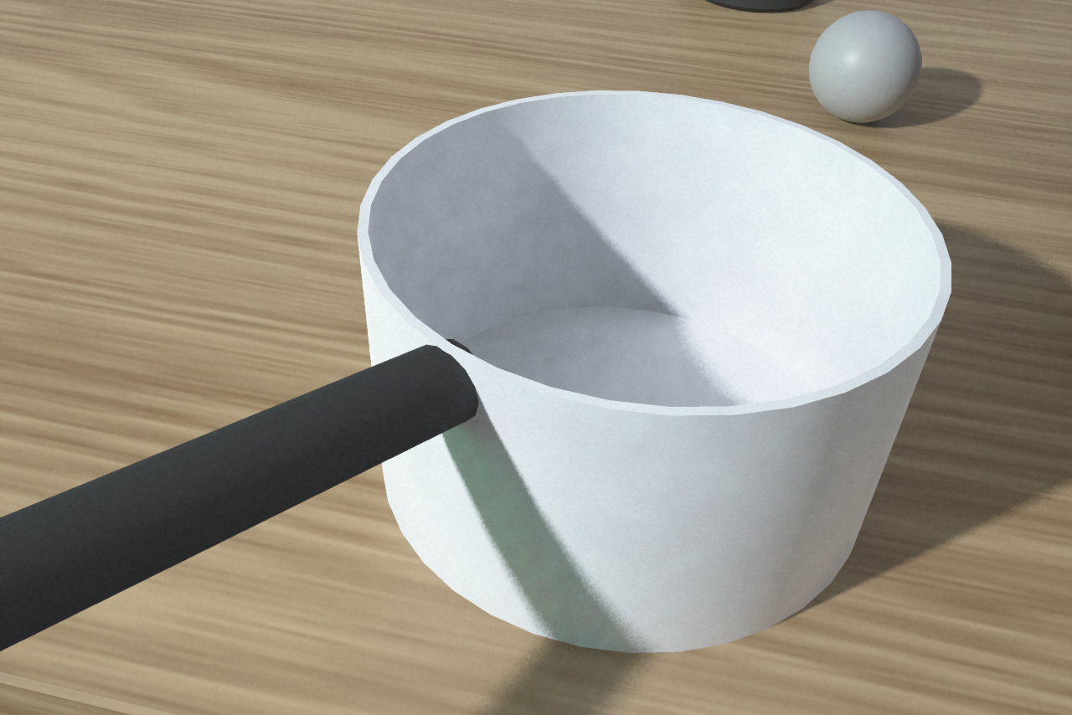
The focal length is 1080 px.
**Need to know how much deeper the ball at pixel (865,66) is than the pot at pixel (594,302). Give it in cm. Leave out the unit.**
10.8

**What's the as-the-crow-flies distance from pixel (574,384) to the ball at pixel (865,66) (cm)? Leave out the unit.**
25.9

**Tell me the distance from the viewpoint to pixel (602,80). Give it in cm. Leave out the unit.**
60.6

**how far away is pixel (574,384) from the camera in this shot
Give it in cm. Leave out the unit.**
39.7

